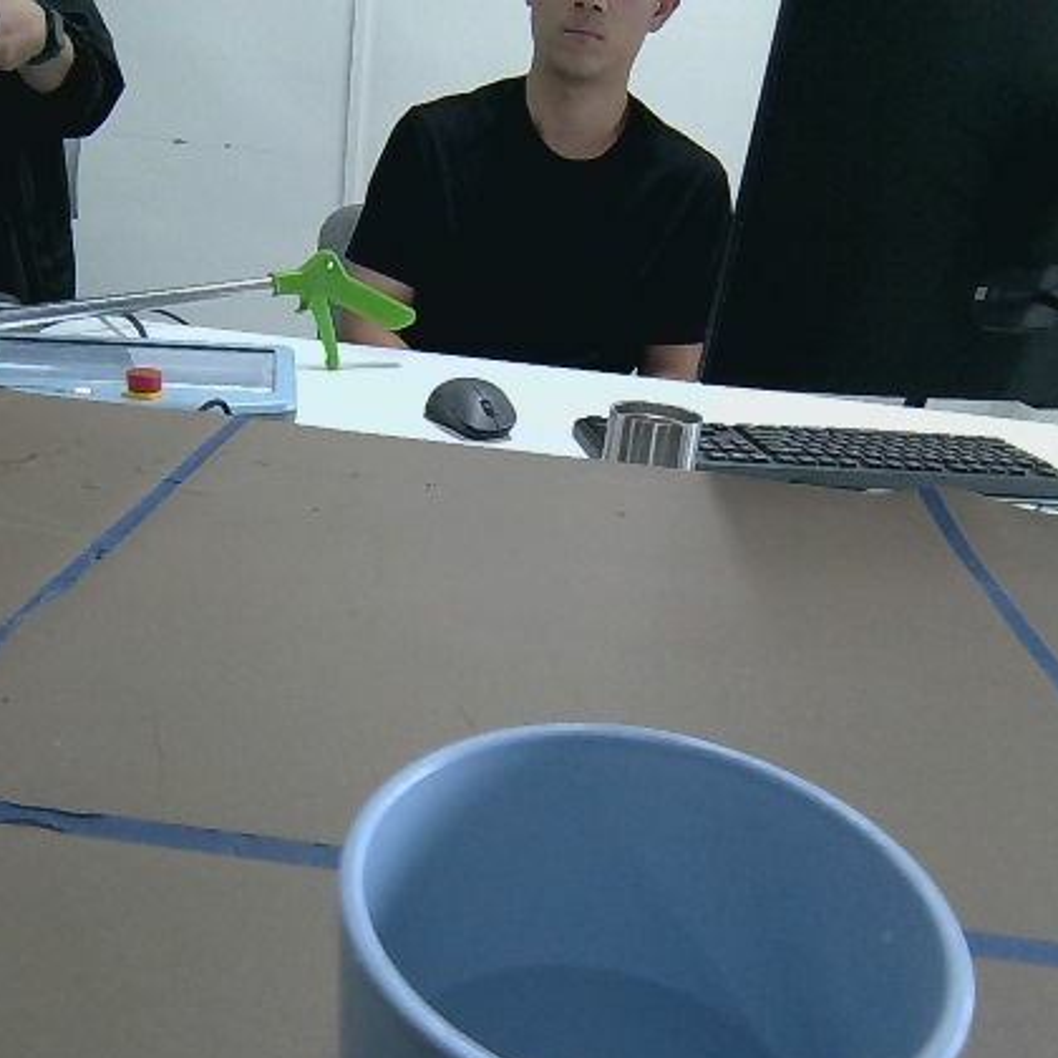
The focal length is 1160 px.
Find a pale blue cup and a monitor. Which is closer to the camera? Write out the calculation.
Pale blue cup: pixel (651, 981), depth ≈ 19.2 cm
Monitor: pixel (971, 187), depth ≈ 70.8 cm
Compare the depths: 19.2 < 70.8
Closer to the camera: pale blue cup
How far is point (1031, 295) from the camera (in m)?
0.752
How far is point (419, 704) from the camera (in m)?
0.402
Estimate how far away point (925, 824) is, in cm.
36.2
